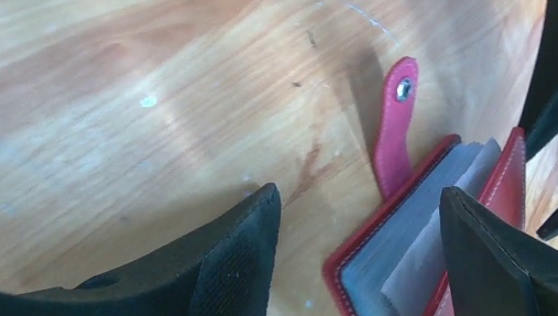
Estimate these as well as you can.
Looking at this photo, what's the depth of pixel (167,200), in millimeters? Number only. 135
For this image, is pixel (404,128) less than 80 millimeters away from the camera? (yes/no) no
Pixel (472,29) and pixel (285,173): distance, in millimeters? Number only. 152
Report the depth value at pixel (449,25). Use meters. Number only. 0.228
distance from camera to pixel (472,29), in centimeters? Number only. 24.4
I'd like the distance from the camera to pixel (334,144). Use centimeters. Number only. 17.5
